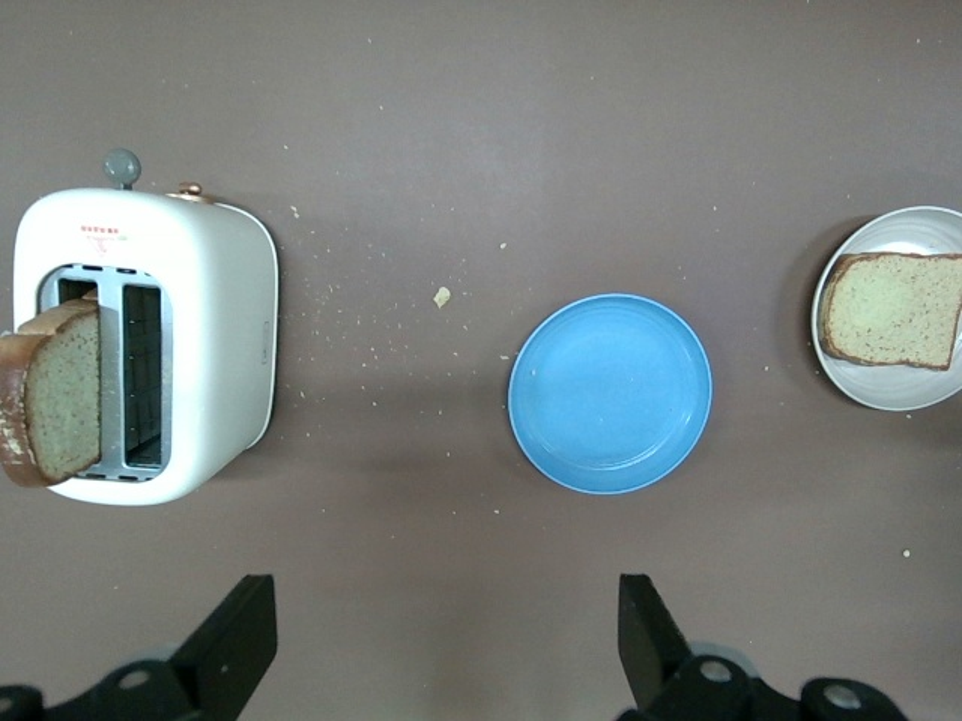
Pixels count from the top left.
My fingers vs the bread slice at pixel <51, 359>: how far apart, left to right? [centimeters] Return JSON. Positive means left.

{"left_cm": 25.0}

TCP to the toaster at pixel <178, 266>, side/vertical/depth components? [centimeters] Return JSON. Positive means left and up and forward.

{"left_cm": 19.6, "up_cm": 10.9, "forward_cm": 23.2}

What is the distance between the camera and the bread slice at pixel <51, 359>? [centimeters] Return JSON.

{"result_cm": 34.5}

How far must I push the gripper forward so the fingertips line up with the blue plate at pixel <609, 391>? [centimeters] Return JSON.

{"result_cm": 41.6}

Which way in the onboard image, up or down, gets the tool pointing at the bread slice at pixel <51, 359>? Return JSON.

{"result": "up"}

